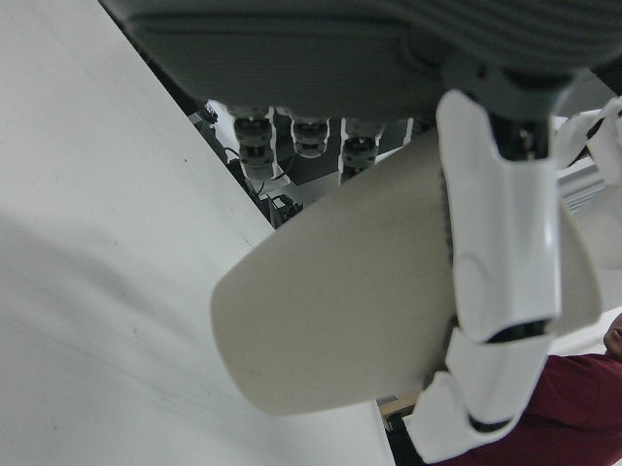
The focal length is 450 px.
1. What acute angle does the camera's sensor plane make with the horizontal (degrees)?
81
